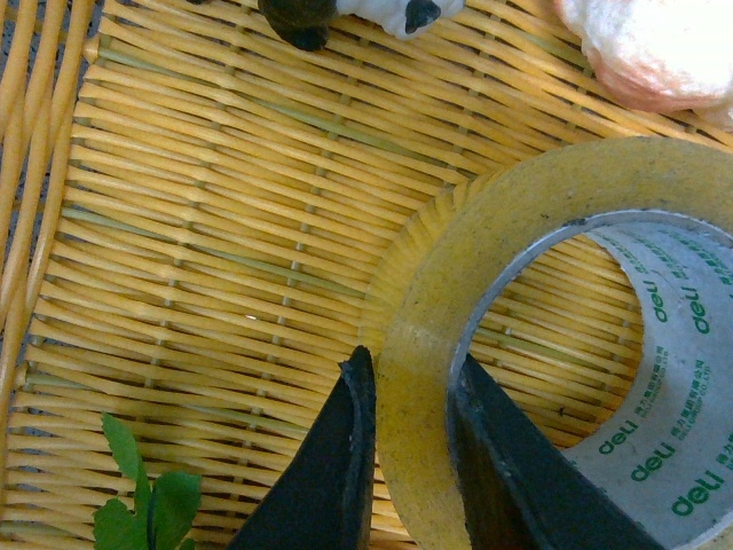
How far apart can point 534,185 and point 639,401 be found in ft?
0.33

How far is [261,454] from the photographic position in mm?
141

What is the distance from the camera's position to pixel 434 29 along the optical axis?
13.3 cm

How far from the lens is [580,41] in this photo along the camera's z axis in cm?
13.9

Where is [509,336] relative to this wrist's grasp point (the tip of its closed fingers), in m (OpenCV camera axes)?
(0.036, -0.001, 0.046)

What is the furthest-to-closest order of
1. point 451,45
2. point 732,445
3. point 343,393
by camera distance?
point 451,45 → point 732,445 → point 343,393

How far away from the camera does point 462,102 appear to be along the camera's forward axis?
0.14 metres

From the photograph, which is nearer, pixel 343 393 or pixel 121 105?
pixel 343 393

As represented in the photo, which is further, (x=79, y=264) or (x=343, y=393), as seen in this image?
(x=79, y=264)

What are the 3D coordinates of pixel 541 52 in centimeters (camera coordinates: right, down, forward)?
(5.3, -7.0, 13.8)

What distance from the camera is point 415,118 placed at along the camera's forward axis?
0.448 feet

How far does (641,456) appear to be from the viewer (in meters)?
0.13

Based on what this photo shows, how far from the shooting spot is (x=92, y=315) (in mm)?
129

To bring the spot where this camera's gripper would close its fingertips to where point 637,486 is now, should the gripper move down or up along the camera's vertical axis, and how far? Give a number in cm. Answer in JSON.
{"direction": "down", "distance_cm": 3.7}

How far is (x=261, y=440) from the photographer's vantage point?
14.0 cm

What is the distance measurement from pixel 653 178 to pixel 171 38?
12.4cm

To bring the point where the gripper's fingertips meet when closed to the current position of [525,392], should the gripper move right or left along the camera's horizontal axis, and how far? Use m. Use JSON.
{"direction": "right", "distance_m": 0.042}

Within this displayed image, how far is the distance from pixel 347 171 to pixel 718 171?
0.09m

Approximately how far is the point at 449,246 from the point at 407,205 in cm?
5.5

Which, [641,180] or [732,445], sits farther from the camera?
[732,445]

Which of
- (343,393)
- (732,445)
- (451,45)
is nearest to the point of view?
(343,393)

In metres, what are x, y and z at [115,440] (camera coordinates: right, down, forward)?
(-0.068, 0.043, 0.122)

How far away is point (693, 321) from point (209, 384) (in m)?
0.14

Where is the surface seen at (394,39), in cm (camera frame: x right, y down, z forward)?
(0.8, -7.1, 13.2)

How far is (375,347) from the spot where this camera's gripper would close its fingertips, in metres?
0.01

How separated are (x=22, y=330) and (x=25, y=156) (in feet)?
0.15

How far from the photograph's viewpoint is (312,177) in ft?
0.44
